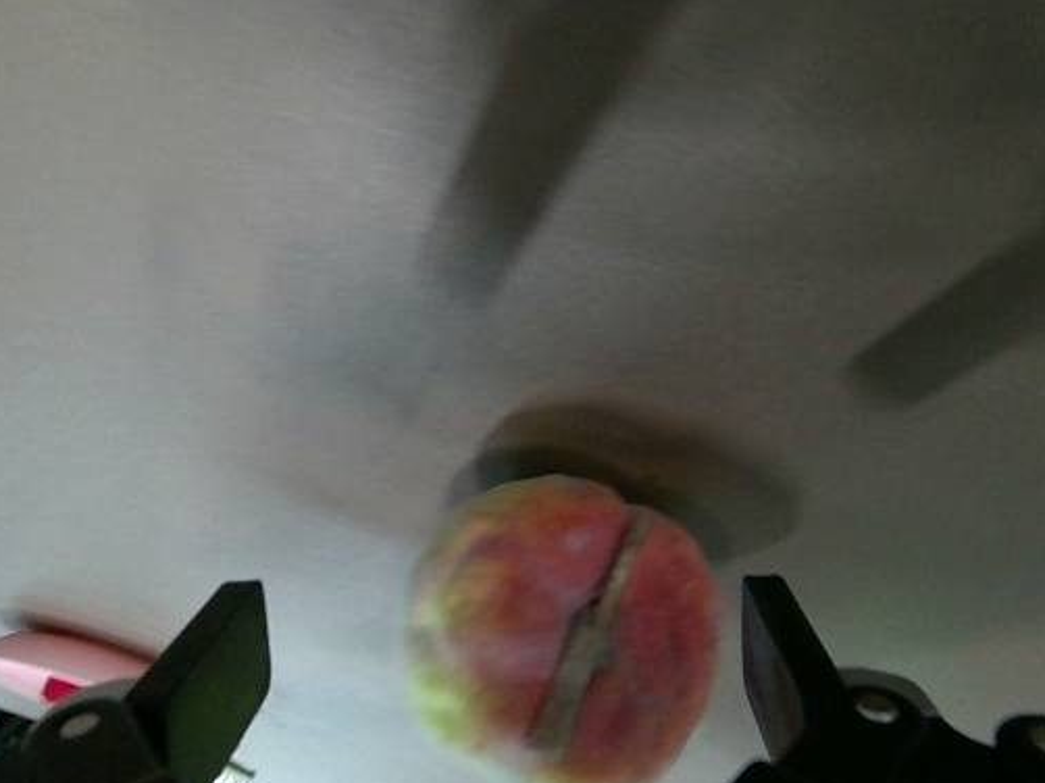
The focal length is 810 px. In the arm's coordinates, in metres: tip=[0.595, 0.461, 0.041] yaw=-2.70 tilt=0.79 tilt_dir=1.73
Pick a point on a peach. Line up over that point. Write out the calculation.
Peach: pixel (565, 627)
Going straight down, the gripper lands at: (558, 419)
Error right in the image ≈ 0.012 m
Error up in the image ≈ -0.016 m
Image right, in the arm's axes = (cos(yaw), sin(yaw)) = (cos(-2.70), sin(-2.70)) = (-0.904, -0.427)
Image up, in the arm's axes = (-sin(yaw), cos(yaw)) = (0.427, -0.904)
Move = error right · image right + error up · image up = 0.012 · (-0.904, -0.427) + (-0.016) · (0.427, -0.904) = (-0.018, 0.009) m
New position = tip + move = (0.595, 0.461) + (-0.018, 0.009) = (0.577, 0.470) m
Distance to move = √((-0.018)² + 0.009²) = 0.02012 m
Lined up to begin with (within 0.02 m)? 0.02012 ≥ 0.02, so no
